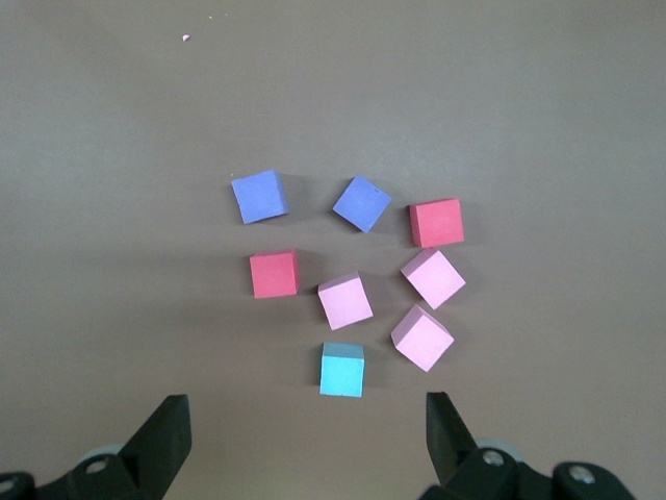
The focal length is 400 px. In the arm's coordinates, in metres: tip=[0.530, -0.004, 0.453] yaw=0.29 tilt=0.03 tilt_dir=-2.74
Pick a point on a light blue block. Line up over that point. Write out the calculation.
Light blue block: pixel (343, 359)
Going straight down, the gripper lands at: (333, 255)
Offset right in the picture ≈ 0.014 m
Offset up in the picture ≈ -0.145 m
Picture right, in the arm's axes = (cos(yaw), sin(yaw)) = (cos(0.29), sin(0.29)) = (0.958, 0.286)
Picture up, in the arm's axes = (-sin(yaw), cos(yaw)) = (-0.286, 0.958)
Move = offset right · picture right + offset up · picture up = 0.014 · (0.958, 0.286) + (-0.145) · (-0.286, 0.958) = (0.055, -0.135) m
Target = tip + move = (0.530, -0.004) + (0.055, -0.135) = (0.585, -0.139) m
Distance to move = √(0.055² + (-0.135)²) = 0.146 m
Lined up already (within 0.02 m)? 0.146 ≥ 0.02, so no
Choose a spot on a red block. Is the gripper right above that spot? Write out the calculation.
Red block: pixel (274, 270)
Going straight down, the gripper lands at: (333, 255)
Offset right in the picture ≈ -0.082 m
Offset up in the picture ≈ -0.012 m
Picture right, in the arm's axes = (cos(yaw), sin(yaw)) = (cos(0.29), sin(0.29)) = (0.958, 0.286)
Picture up, in the arm's axes = (-sin(yaw), cos(yaw)) = (-0.286, 0.958)
Move = offset right · picture right + offset up · picture up = -0.082 · (0.958, 0.286) + (-0.012) · (-0.286, 0.958) = (-0.075, -0.035) m
Target = tip + move = (0.530, -0.004) + (-0.075, -0.035) = (0.455, -0.039) m
Distance to move = √((-0.075)² + (-0.035)²) = 0.083 m
Lined up (within 0.02 m)? 0.083 ≥ 0.02, so no
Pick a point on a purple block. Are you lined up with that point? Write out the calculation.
Purple block: pixel (421, 338)
Going straight down, the gripper lands at: (333, 255)
Offset right in the picture ≈ 0.125 m
Offset up in the picture ≈ -0.112 m
Picture right, in the arm's axes = (cos(yaw), sin(yaw)) = (cos(0.29), sin(0.29)) = (0.958, 0.286)
Picture up, in the arm's axes = (-sin(yaw), cos(yaw)) = (-0.286, 0.958)
Move = offset right · picture right + offset up · picture up = 0.125 · (0.958, 0.286) + (-0.112) · (-0.286, 0.958) = (0.152, -0.072) m
Target = tip + move = (0.530, -0.004) + (0.152, -0.072) = (0.682, -0.076) m
Distance to move = √(0.152² + (-0.072)²) = 0.168 m
Lined up (within 0.02 m)? 0.168 ≥ 0.02, so no
